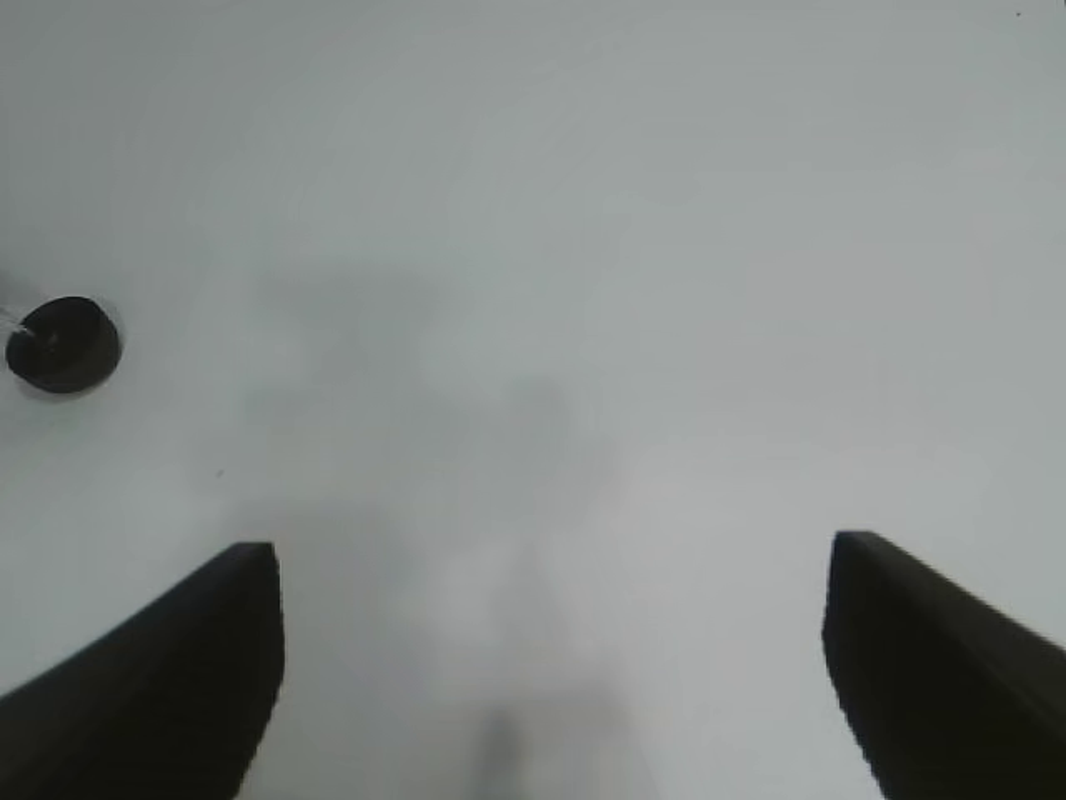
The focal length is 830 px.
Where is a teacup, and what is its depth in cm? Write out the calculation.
Pixel: (64, 345)
Edge pixels: (30, 313), (100, 384)
Size in pixels = √((100 - 30)² + (384 - 313)²) = 100 px
True size ≈ 4.6 cm
Distance = focal length · true size / size in pixels = 830 · 4.6 / 100 = 38.2 cm
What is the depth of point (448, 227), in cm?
43.7
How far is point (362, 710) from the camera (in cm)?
32.1
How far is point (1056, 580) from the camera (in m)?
0.33
